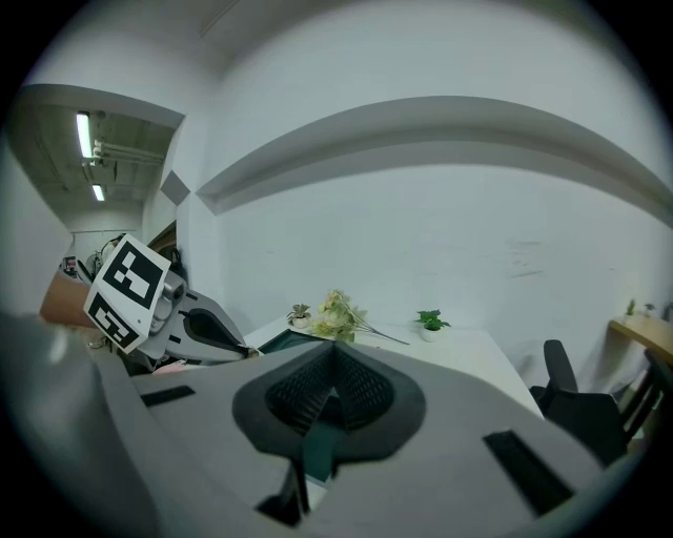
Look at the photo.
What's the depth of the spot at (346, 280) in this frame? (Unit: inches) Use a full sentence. The estimated depth of the spot at (346, 280) from the camera is 24 inches.
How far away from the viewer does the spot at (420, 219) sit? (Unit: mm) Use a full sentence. The spot at (420, 219) has a depth from the camera of 471 millimeters.
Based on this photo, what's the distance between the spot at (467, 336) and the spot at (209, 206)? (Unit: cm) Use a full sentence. The actual distance between the spot at (467, 336) and the spot at (209, 206) is close to 153 centimeters.
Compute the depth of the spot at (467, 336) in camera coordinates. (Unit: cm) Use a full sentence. Seen from the camera, the spot at (467, 336) lies at a depth of 40 centimeters.
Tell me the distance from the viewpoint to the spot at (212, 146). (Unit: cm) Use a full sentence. The estimated depth of the spot at (212, 146) from the camera is 66 centimeters.
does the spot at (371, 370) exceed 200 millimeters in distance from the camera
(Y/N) N
